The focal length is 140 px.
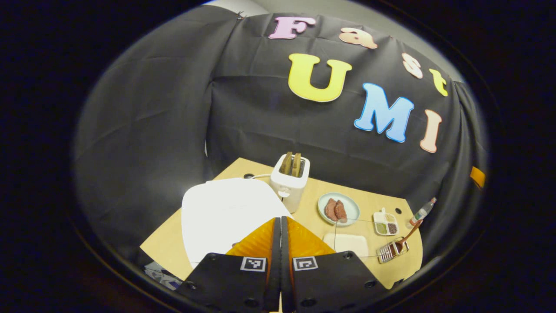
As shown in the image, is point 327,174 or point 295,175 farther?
point 327,174

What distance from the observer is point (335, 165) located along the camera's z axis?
2.676 feet

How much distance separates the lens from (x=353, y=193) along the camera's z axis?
739 mm

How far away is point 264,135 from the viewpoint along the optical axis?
843 millimetres

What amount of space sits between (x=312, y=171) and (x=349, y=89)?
24.52 inches

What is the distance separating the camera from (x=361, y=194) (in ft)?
2.416

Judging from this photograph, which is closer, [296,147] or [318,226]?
[318,226]

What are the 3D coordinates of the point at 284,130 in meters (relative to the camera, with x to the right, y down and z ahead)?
(0.032, -0.195, 0.799)

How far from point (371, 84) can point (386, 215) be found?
84.5cm

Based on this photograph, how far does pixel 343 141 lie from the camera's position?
73.7cm

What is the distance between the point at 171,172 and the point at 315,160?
93.5cm

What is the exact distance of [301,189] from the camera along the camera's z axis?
19.84 inches

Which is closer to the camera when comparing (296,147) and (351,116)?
(351,116)

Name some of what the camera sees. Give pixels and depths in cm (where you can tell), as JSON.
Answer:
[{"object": "small wire chopstick holder", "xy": [392, 251]}, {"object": "pale wooden bench", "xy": [312, 204], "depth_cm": 62.8}, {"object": "white divided dish", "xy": [385, 223]}, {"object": "wooden spoon", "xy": [406, 238]}, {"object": "white toaster", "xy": [290, 185], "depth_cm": 49.0}, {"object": "white rice cooker", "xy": [226, 217]}]

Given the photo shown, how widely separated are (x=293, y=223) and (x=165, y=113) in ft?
2.787

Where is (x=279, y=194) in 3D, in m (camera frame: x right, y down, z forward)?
(0.002, 0.152, 0.512)

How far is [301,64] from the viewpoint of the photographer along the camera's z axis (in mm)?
605

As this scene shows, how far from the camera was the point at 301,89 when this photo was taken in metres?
0.677
